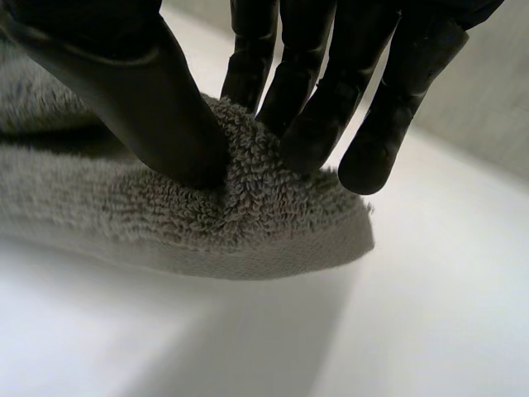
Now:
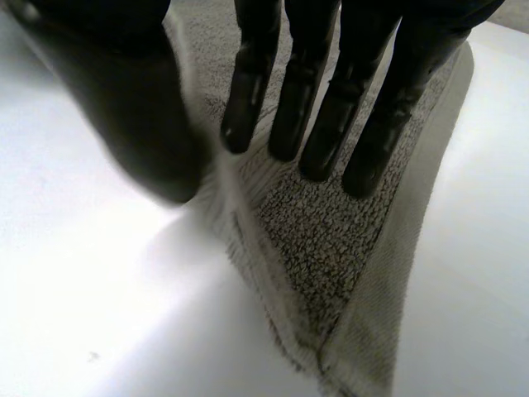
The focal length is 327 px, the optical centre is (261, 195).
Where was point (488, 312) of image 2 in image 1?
[263, 375]
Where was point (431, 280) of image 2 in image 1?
[214, 348]
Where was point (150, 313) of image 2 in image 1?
out of view
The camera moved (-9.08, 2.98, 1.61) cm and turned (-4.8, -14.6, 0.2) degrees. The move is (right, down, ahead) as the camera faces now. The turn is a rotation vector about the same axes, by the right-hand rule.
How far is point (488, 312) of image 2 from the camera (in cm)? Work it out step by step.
In image 1: (263, 375)
Lens distortion: small
Without the rotation = (263, 375) rotated by (4.8, 14.6, -0.2) degrees = (347, 346)
Disparity in x = 347 − 488 = -141 px
Pixels from centre = 347 − 261 = 86 px
Depth = (focal length × move right − pixels from centre × move ahead) ÷ disparity = (327 × (-9.08) − 86 × 1.61) ÷ (-141) = (-2969.16 − 138.46) ÷ (-141) = -3107.62 ÷ (-141) = 22.0 cm
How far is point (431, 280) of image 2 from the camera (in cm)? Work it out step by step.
In image 1: (214, 348)
Lens distortion: small
Without the rotation = (214, 348) rotated by (4.8, 14.6, -0.2) degrees = (298, 315)
Disparity in x = 298 − 431 = -133 px
Pixels from centre = 298 − 261 = 37 px
Depth = (focal length × move right − pixels from centre × move ahead) ÷ disparity = (327 × (-9.08) − 37 × 1.61) ÷ (-133) = (-2969.16 − 59.57) ÷ (-133) = -3028.73 ÷ (-133) = 22.8 cm
